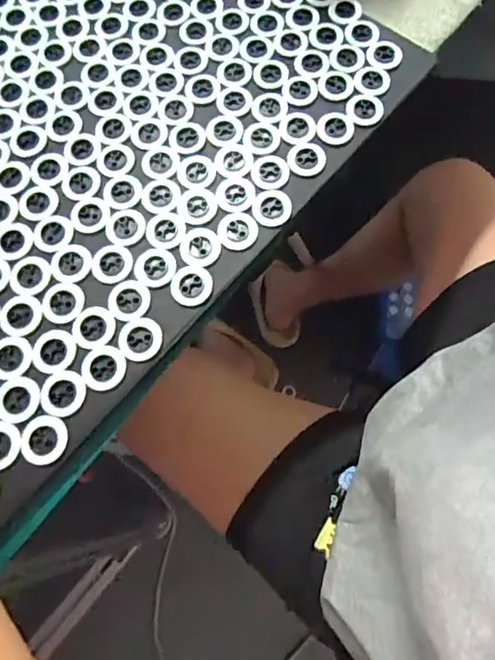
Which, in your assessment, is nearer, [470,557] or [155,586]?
[470,557]

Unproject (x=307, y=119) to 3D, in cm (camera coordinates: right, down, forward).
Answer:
(4.7, -16.7, 39.4)

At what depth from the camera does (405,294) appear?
2.463ft

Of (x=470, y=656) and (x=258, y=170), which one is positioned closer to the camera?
(x=470, y=656)

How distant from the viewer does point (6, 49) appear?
425mm

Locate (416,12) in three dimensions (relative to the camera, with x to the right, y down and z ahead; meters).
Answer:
(0.152, -0.286, 0.435)

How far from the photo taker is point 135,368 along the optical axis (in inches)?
13.76

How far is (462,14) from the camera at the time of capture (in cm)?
43.6

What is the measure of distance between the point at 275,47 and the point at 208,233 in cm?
18.0

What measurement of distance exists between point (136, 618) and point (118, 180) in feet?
3.122

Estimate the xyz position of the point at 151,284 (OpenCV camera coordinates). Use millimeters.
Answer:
(-66, -33, 364)

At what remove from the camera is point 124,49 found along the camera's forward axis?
421 mm

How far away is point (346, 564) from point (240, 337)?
590 mm

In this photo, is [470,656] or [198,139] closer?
[470,656]

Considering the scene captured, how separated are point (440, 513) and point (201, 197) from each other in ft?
0.842

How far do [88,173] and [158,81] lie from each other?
0.321 feet

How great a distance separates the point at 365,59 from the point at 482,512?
0.352 m

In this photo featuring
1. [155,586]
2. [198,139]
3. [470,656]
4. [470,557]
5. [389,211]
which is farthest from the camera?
[155,586]

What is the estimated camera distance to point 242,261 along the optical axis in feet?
1.202

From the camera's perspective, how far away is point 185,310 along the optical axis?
35.8 cm

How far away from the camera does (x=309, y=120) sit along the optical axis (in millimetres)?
394

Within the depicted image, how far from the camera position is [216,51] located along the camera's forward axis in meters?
0.419

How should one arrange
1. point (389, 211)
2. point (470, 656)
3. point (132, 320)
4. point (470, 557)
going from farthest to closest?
point (389, 211) → point (132, 320) → point (470, 557) → point (470, 656)
